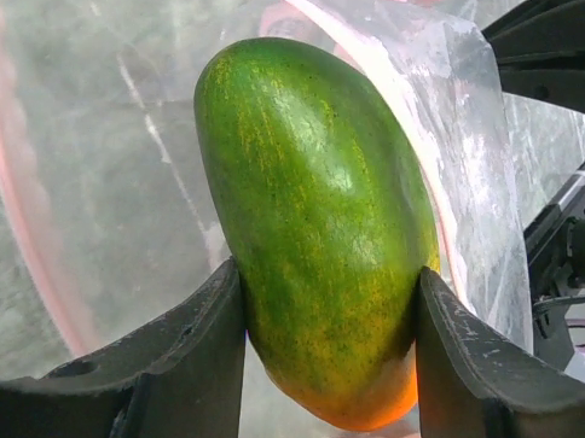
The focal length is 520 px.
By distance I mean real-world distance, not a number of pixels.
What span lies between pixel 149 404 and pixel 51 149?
169 millimetres

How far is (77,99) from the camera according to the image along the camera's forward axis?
22.1 cm

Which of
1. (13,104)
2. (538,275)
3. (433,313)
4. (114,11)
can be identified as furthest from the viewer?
(538,275)

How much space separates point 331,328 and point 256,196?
36mm

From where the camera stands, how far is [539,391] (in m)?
0.06

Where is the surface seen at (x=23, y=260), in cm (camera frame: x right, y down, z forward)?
(-9.6, 1.5, 20.2)

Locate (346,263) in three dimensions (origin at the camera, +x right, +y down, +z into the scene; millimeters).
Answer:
(13, 10, 118)

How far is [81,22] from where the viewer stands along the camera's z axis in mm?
225

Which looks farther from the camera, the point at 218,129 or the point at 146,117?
the point at 146,117

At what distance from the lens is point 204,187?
0.25 m

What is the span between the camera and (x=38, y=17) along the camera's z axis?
215mm

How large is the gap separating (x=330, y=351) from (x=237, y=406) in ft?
0.08

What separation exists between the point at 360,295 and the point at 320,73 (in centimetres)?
5.2

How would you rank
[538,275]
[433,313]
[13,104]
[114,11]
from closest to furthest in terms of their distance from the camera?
1. [433,313]
2. [13,104]
3. [114,11]
4. [538,275]

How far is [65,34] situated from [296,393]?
0.17 metres

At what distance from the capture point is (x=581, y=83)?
0.21 metres

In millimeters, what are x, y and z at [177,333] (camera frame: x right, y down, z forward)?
(-20, 20, 96)

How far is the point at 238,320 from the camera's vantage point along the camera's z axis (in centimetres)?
11.8

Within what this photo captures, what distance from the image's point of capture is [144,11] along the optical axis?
0.24 m

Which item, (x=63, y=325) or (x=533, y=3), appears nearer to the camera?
(x=63, y=325)

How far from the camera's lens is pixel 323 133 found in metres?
0.11

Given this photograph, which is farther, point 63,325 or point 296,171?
point 63,325

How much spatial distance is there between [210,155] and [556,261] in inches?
16.02
